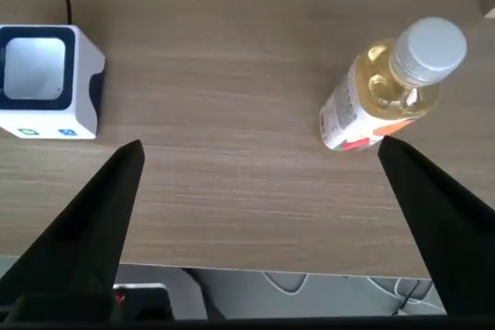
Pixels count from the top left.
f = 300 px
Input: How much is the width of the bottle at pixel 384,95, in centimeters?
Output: about 7.1 cm
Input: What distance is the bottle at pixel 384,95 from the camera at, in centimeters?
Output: about 24.3 cm
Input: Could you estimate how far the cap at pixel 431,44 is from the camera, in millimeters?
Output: about 209 mm
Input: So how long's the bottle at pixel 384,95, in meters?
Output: about 0.169 m
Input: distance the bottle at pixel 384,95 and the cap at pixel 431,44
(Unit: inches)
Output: about 1.9 in
